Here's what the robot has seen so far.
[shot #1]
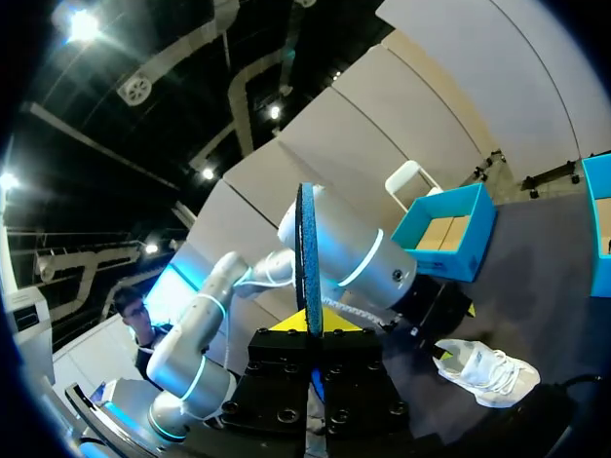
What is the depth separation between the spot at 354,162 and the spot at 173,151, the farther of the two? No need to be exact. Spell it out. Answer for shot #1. Two hundred eleven centimetres.
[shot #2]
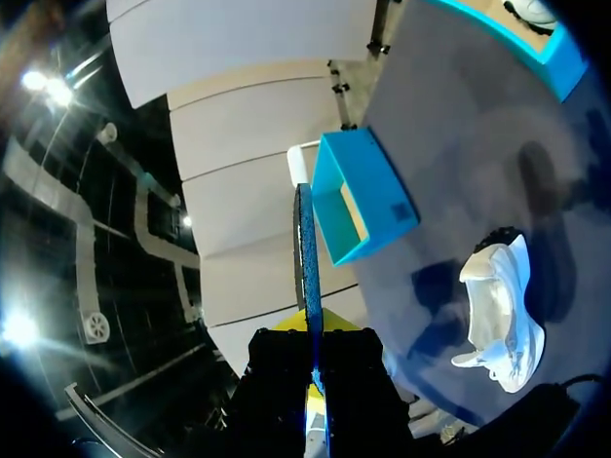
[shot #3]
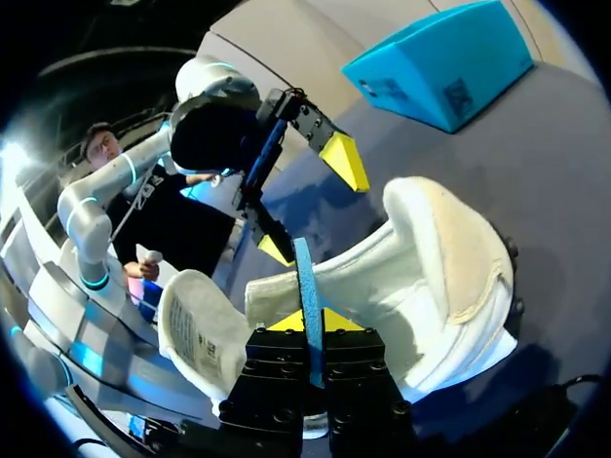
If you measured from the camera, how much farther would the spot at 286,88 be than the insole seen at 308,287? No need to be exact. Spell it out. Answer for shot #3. One hundred twelve centimetres.
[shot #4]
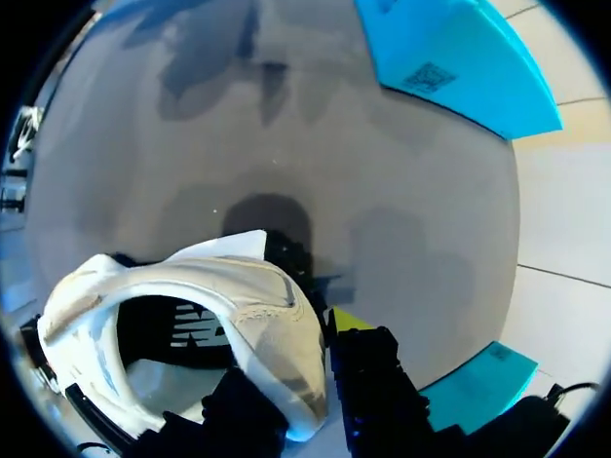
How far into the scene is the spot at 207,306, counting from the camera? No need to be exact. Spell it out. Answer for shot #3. Ten centimetres.
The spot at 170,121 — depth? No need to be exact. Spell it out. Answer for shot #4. Fourteen centimetres.
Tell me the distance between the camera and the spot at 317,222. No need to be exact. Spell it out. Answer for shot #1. Twenty-four centimetres.
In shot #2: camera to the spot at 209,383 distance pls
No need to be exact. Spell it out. Four hundred twenty-seven centimetres.
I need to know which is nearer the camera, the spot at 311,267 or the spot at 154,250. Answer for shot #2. The spot at 311,267.
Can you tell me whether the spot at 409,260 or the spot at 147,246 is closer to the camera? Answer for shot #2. The spot at 409,260.
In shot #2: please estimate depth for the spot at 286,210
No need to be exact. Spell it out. Two hundred one centimetres.
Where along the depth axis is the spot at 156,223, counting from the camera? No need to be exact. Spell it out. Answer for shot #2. Four hundred sixteen centimetres.
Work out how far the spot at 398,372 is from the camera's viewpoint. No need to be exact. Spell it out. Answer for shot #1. Forty-four centimetres.
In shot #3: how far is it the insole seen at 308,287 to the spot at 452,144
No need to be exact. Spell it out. Twenty-five centimetres.
